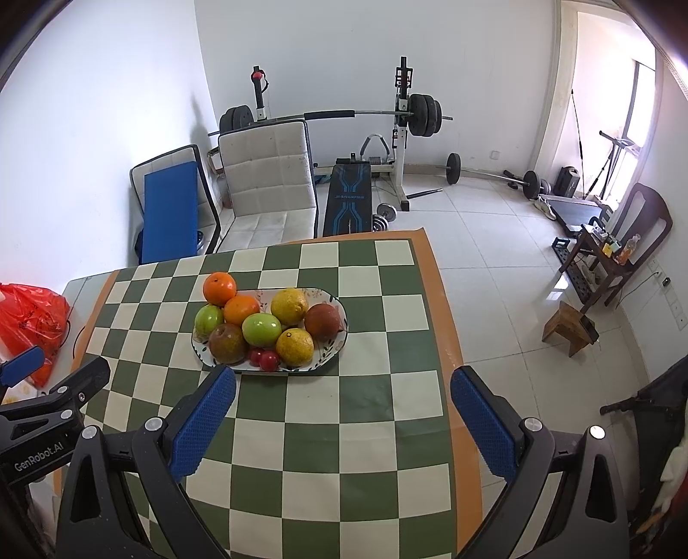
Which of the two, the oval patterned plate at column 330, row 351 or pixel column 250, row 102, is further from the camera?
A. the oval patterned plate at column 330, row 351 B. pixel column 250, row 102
B
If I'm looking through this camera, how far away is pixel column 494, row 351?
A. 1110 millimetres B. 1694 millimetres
A
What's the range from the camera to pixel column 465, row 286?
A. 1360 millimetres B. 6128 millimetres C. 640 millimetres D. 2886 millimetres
A
